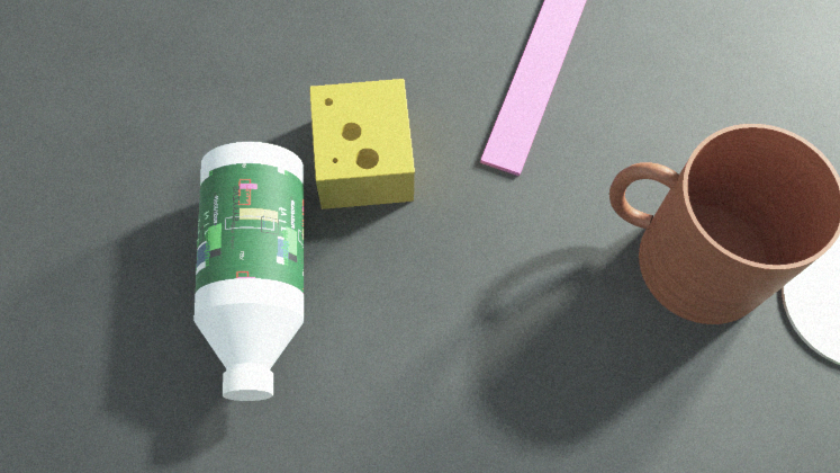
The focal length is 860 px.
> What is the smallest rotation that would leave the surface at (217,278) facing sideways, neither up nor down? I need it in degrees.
65°
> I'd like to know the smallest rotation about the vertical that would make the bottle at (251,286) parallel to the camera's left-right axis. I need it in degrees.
87°
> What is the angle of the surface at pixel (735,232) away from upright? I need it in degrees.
90°
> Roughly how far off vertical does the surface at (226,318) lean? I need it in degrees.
52°
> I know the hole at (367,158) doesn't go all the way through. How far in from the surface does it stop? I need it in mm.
14 mm
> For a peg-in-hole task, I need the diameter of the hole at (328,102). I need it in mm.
6 mm
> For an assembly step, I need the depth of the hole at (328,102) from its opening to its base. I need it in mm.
4 mm
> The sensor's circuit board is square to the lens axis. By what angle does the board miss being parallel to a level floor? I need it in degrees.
23°
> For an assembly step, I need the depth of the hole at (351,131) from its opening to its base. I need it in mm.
9 mm
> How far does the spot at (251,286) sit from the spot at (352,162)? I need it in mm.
113 mm
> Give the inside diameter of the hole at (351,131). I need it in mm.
14 mm
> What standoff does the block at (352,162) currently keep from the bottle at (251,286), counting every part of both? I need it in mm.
8 mm
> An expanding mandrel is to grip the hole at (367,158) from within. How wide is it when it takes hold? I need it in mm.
16 mm
